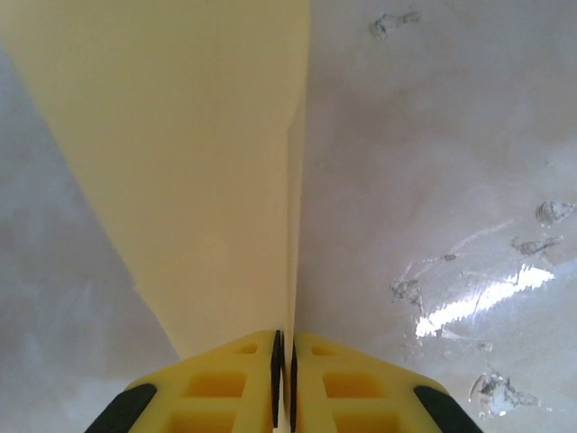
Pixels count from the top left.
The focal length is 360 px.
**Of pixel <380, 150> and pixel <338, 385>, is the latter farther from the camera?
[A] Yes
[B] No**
[B]

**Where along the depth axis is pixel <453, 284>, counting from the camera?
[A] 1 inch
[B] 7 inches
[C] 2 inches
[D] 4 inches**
[D]

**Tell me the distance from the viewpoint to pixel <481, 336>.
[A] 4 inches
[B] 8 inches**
[A]

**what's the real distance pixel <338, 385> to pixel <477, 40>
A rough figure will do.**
4 inches

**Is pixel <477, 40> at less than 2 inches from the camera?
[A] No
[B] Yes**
[A]

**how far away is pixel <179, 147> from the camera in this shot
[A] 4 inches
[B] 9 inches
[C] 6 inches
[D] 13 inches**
[A]

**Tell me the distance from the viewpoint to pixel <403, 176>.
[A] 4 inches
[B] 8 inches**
[A]

